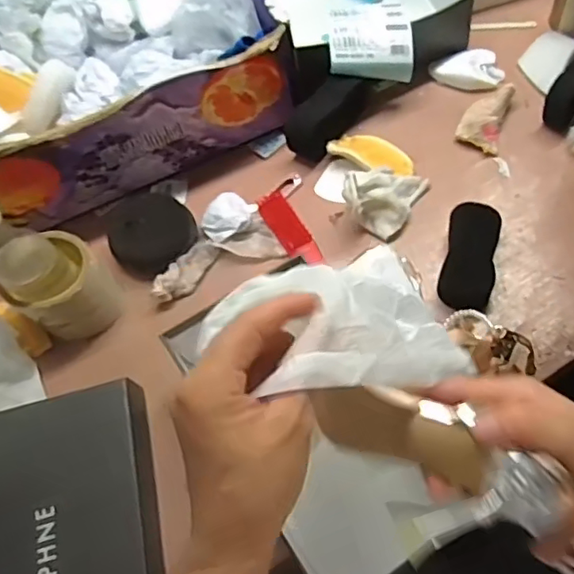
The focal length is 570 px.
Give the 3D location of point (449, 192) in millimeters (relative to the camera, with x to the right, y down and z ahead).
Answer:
(216, -123, 713)

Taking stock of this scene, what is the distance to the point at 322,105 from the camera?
0.72 meters

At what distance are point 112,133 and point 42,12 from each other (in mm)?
195

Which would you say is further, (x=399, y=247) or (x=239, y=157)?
(x=239, y=157)

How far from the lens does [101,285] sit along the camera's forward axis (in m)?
0.66

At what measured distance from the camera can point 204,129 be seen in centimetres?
72.1

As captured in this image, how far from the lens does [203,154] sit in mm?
758

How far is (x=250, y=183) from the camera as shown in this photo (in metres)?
0.75

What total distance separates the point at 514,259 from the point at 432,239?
0.337 feet

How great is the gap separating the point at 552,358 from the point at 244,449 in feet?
1.42

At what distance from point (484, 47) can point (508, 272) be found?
0.36 meters

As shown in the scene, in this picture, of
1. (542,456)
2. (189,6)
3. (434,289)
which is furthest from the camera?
(189,6)

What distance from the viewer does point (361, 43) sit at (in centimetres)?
70.0

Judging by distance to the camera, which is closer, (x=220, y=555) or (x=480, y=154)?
(x=220, y=555)

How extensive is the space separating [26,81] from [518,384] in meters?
0.66

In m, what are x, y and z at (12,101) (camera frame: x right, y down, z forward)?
(-0.280, -0.201, 0.721)

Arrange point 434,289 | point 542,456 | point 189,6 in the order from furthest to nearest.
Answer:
1. point 189,6
2. point 434,289
3. point 542,456

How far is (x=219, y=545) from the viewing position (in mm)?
276

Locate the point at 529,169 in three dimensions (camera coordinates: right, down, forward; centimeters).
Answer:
(31.8, -15.3, 68.9)

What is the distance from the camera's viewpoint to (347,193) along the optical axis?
0.64 m

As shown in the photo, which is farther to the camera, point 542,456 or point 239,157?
point 239,157

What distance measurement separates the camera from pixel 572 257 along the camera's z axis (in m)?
0.63

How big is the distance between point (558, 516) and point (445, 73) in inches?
25.28
